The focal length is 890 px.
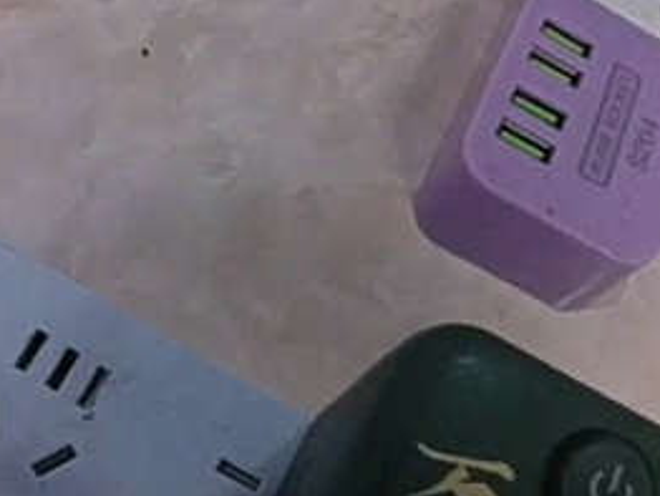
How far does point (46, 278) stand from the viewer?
0.501 ft

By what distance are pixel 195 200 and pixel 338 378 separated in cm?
4.9

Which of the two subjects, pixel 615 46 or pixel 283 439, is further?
pixel 615 46

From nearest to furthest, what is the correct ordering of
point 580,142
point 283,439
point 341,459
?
point 341,459 < point 283,439 < point 580,142

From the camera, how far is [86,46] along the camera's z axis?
200 mm

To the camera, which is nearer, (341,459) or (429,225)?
(341,459)

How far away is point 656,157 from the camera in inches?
7.30

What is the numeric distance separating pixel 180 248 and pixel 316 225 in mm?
30

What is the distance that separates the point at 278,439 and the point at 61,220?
71 mm

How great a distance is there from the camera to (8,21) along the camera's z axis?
19.8 centimetres

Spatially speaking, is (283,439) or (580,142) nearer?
(283,439)

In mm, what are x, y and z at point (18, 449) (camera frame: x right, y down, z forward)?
(-52, 34, 141)

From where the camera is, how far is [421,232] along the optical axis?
0.660ft

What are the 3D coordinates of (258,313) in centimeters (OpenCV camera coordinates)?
(-1.5, 1.4, 18.7)

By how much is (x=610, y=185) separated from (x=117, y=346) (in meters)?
0.104

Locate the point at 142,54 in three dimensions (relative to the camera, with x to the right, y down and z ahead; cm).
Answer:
(-4.4, -4.5, 20.2)

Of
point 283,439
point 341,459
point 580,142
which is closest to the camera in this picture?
point 341,459

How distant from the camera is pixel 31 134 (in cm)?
19.0

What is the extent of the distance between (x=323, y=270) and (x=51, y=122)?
0.227ft

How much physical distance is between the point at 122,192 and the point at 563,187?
93mm

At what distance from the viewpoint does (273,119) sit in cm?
20.3

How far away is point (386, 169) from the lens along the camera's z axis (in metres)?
0.205

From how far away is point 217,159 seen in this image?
19.7 cm
